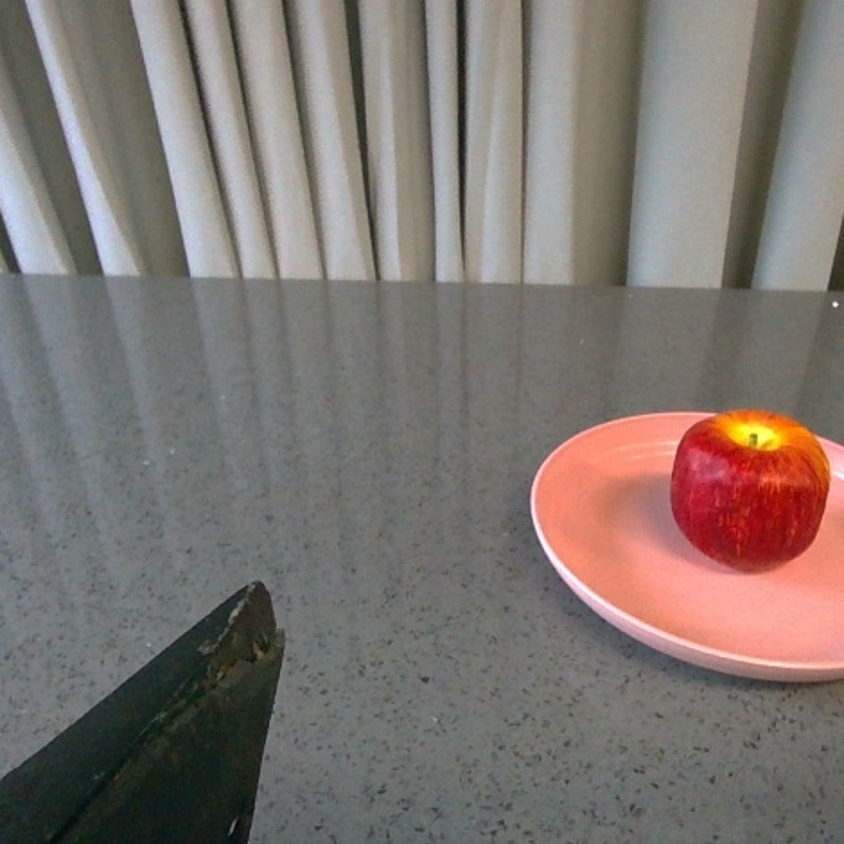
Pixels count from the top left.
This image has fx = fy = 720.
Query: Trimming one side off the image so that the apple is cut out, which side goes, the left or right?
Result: Right
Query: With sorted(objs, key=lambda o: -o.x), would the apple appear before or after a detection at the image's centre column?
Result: Before
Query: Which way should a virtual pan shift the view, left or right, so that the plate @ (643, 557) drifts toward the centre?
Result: Right
